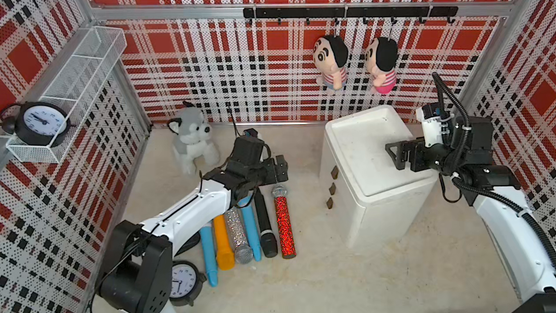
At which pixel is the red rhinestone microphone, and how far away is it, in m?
(285, 231), 0.925 m
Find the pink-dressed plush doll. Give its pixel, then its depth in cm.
(381, 53), 95.5 cm
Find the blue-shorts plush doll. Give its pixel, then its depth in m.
(330, 54), 0.928 m
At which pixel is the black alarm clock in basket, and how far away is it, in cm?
(46, 124), 65.3 cm
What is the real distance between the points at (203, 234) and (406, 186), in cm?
56.3
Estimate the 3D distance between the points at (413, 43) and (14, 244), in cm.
116.5
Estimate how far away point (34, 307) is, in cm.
71.9
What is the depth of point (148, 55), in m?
1.046
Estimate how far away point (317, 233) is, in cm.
95.4
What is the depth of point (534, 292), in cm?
43.2
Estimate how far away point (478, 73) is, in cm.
107.1
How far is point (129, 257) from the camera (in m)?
0.507
